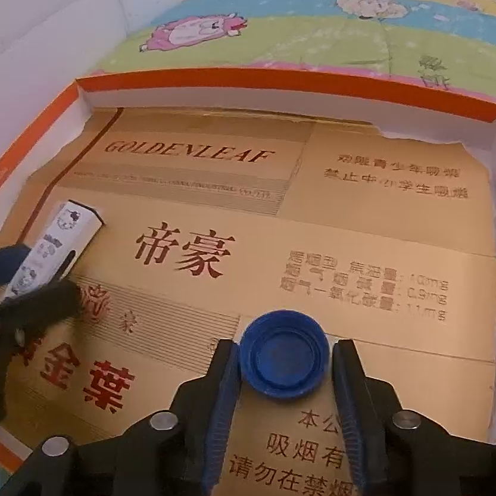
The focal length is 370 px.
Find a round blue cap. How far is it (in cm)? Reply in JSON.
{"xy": [283, 353], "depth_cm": 12.3}
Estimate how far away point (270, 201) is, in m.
0.172
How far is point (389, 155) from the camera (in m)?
0.189
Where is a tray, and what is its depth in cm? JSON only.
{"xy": [295, 78], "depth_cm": 19.6}
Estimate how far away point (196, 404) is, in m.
0.080
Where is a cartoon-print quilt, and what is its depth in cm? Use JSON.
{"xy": [384, 25], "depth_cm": 31.3}
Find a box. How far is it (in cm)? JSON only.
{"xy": [56, 240], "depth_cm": 15.6}
